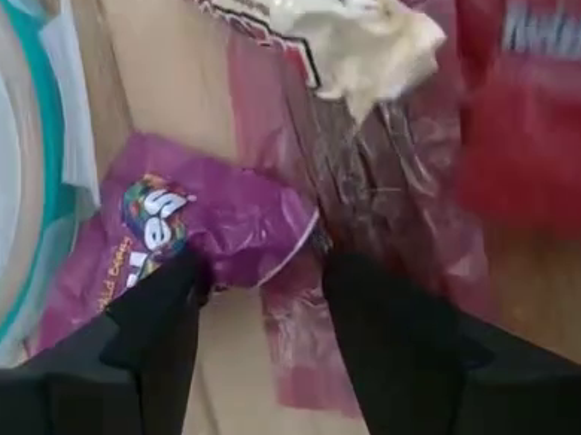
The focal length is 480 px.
1. Which way to the purple packet seen at (x=194, y=225) from the tool tip, left or right?
left
2. How far does the camera sit from the purple packet seen at (x=194, y=225) (millimeters)?
approx. 123 mm
